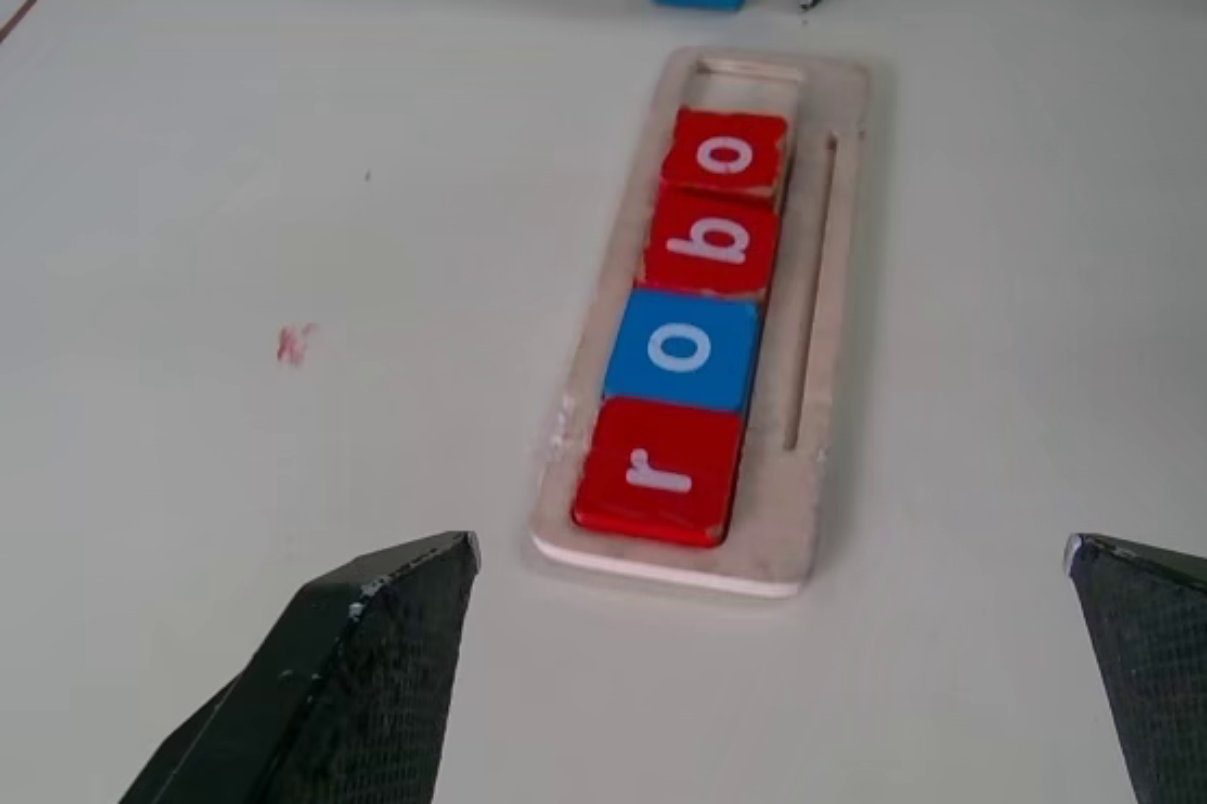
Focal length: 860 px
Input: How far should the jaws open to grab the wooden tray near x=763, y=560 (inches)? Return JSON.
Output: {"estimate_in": 2.3}
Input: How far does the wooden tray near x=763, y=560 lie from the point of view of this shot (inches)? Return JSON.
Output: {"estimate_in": 6.8}
